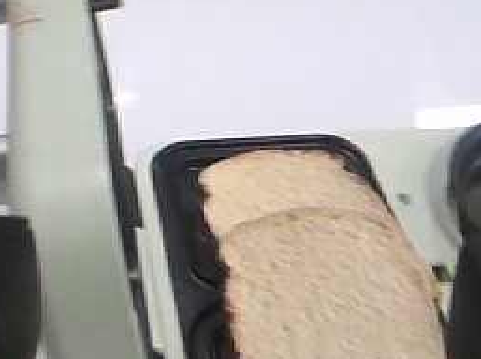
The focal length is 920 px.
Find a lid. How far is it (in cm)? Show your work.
Location: (64, 148)
Edges: (18, 211), (116, 197)
Span in the image = sqrt((116 - 18)^2 + (211 - 197)^2) = 99 px
Physical span: about 2.9 cm
Depth = focal length * physical span / span in the image = 920 * 2.9 / 99 = 26.9 cm
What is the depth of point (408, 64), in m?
0.774
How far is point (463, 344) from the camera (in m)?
0.102
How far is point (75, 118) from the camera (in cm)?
29.3
